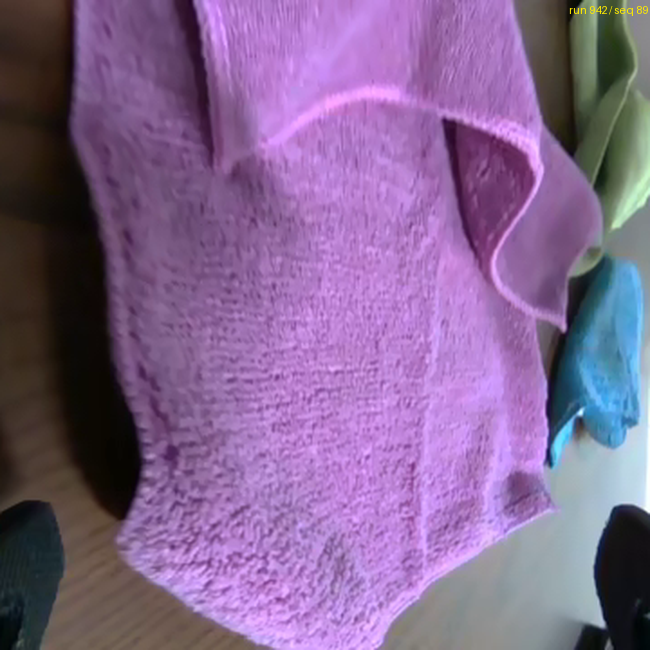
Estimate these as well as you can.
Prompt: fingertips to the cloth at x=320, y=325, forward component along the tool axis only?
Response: 0.087 meters along the approach axis.

